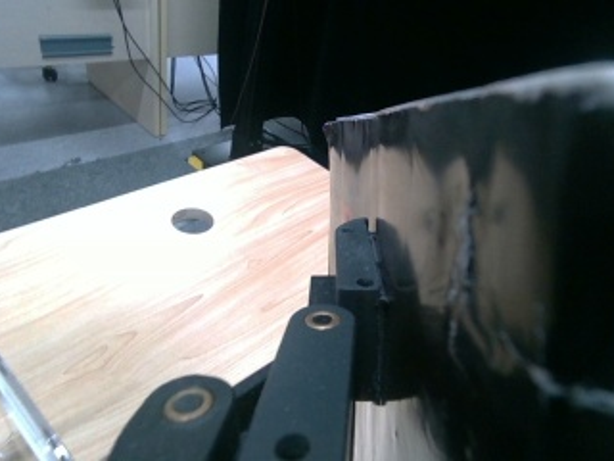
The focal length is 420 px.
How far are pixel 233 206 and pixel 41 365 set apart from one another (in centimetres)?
27.7

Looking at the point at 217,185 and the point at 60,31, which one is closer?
the point at 217,185

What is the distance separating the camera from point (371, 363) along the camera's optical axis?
86 millimetres

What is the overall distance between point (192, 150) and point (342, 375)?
177.6 centimetres

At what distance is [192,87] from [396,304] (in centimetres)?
200.3

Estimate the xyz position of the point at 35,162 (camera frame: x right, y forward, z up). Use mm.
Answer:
(-924, 1482, 233)

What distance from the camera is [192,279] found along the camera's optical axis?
0.45 meters

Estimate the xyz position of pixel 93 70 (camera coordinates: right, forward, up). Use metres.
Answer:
(-0.958, 1.935, 0.721)

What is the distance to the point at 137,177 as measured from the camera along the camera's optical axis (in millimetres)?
1529

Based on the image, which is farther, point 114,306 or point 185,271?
point 185,271

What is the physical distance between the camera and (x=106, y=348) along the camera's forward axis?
14.63 inches

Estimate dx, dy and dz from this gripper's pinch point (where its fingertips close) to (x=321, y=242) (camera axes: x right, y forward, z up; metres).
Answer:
(0.002, 0.423, -0.009)

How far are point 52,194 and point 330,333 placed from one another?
1.54 metres

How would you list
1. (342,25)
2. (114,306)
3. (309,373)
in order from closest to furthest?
(309,373) < (114,306) < (342,25)

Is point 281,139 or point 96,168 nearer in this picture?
point 96,168

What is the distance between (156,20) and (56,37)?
1.089ft

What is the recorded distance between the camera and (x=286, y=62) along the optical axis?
158.0 cm

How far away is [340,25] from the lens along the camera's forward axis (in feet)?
4.91

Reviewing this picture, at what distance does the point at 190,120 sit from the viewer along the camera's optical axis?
1.93 meters

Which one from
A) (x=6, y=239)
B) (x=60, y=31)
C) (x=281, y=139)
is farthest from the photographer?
(x=281, y=139)

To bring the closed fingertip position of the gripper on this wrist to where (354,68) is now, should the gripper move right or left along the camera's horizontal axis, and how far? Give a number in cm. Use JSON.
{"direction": "right", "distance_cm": 15.7}

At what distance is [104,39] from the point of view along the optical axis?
4.665 feet

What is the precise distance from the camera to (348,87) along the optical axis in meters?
1.57

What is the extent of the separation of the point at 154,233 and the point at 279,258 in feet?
0.48

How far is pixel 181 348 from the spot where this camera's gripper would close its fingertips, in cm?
31.9

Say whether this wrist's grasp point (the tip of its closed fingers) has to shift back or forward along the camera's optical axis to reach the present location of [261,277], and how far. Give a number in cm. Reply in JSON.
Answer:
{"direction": "forward", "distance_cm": 35.9}

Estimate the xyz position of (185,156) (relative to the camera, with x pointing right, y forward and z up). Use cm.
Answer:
(-48.2, 169.6, 29.4)
